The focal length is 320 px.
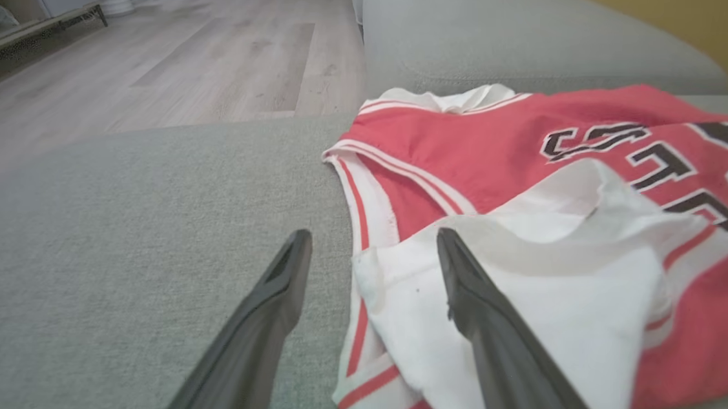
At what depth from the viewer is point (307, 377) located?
4.48 inches

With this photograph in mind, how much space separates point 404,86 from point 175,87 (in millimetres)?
1216

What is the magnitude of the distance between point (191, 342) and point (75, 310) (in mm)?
66

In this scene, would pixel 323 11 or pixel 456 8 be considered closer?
pixel 456 8

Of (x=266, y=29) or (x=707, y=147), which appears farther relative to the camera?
(x=266, y=29)

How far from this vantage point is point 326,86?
49.71 inches

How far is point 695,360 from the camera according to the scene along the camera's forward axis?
0.10 m

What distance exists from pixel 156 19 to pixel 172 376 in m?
2.90

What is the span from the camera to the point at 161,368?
0.12m

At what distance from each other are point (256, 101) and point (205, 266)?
1150 millimetres

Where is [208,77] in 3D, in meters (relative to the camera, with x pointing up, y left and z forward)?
(0.550, 0.667, 1.377)

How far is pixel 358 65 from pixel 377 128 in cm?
130.1

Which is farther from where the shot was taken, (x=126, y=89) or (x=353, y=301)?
(x=126, y=89)

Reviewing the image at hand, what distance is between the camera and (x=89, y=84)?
1374 mm

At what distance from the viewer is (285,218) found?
0.18 m

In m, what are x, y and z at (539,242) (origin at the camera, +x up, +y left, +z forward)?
(-0.014, -0.062, 0.109)

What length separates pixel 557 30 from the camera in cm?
50.4

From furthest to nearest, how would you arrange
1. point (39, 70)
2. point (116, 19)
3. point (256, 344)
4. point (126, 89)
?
point (116, 19) → point (39, 70) → point (126, 89) → point (256, 344)

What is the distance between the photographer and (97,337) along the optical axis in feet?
0.43

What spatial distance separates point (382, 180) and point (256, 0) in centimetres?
304.5

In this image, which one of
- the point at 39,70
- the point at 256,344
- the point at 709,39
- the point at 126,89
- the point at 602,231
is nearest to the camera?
the point at 256,344

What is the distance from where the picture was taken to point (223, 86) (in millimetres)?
1290

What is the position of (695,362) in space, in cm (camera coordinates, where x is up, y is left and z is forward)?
(-5.4, -11.3, 9.7)
